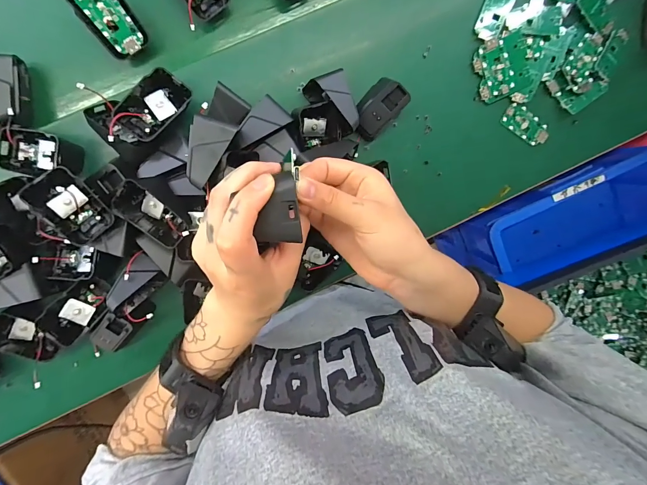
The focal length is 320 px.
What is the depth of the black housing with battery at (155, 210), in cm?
31.8
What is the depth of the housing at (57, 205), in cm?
30.7
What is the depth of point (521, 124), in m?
0.400
